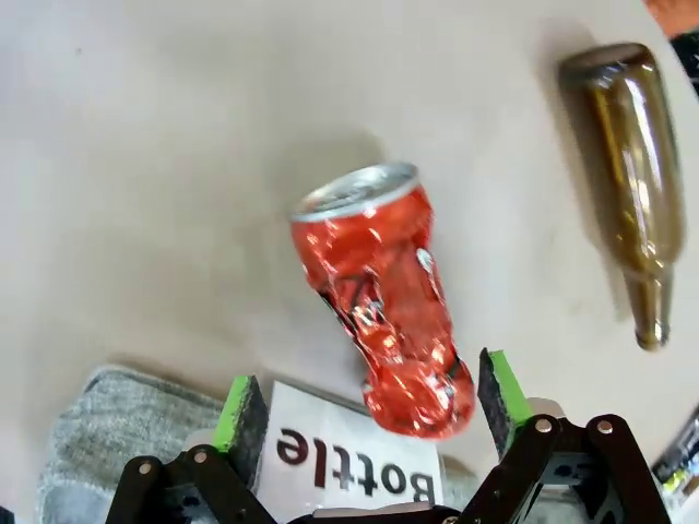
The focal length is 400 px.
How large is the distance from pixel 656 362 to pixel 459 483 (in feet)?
0.708

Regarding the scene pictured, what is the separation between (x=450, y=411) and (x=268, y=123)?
0.488 feet

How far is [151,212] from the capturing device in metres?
0.157

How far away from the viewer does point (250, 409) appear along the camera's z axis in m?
0.132

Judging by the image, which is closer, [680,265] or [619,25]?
[619,25]

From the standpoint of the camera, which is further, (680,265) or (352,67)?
(680,265)

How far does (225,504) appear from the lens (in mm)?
80

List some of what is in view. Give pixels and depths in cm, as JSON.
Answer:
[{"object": "red can", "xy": [382, 307], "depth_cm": 14.3}]

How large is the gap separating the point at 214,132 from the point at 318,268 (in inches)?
2.91

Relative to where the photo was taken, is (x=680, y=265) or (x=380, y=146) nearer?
(x=380, y=146)

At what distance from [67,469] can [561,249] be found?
0.872ft

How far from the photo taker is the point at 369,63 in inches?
6.08

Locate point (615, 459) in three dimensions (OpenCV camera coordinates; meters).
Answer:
(0.070, 0.050, 0.079)

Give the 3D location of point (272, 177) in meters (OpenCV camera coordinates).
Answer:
(-0.033, -0.038, 0.163)

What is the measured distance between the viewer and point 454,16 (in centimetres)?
15.3

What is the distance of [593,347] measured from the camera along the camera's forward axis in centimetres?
24.5

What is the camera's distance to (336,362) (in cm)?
20.2

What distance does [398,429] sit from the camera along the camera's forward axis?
17.6 cm
